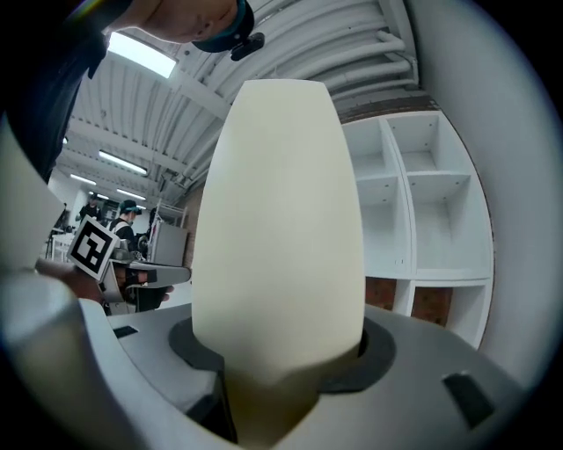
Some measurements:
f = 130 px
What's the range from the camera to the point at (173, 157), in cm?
Seen from the camera, the point at (173, 157) lies at a depth of 223.7 centimeters.

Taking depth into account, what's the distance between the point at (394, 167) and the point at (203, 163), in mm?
The actual distance between the point at (394, 167) and the point at (203, 163) is close to 2377 millimeters.

